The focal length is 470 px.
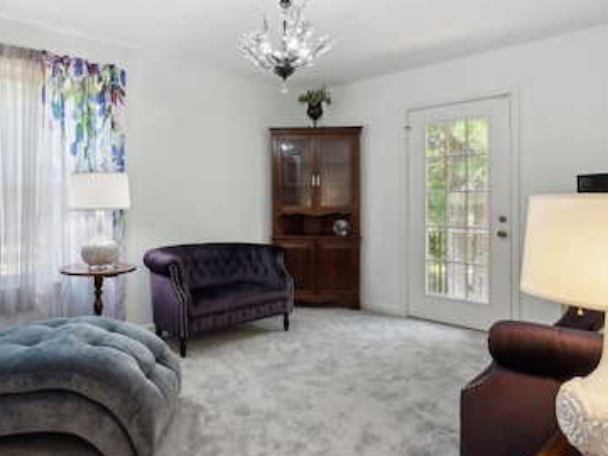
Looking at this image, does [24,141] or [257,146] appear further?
[257,146]

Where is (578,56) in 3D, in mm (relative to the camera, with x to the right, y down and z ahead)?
(2092, -1346, 3979)

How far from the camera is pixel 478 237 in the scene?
459 centimetres

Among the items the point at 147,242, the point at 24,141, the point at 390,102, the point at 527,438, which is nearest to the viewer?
the point at 527,438

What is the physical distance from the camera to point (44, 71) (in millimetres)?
3273

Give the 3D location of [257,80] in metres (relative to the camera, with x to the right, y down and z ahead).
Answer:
(-0.53, -1.62, 5.08)

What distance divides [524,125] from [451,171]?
28.1 inches

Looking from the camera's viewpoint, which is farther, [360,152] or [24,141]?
[360,152]

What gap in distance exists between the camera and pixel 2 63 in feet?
9.96

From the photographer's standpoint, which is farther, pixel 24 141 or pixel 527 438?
pixel 24 141

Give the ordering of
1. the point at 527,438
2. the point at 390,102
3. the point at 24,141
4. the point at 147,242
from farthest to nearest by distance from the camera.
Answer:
the point at 390,102 > the point at 147,242 > the point at 24,141 > the point at 527,438

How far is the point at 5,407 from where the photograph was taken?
1.98m

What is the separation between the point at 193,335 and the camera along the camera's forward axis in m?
3.85

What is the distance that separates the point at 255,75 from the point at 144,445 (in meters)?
3.88

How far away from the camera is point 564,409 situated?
1376mm

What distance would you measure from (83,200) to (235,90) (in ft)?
7.53

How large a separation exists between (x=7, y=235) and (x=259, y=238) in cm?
265

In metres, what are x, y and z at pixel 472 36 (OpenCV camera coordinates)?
(1.31, -1.54, 3.95)

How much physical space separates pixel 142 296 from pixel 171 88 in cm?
192

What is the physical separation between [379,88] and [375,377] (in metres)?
3.08

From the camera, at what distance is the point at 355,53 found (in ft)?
14.0

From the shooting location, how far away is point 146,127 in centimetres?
404

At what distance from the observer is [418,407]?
2.88 meters
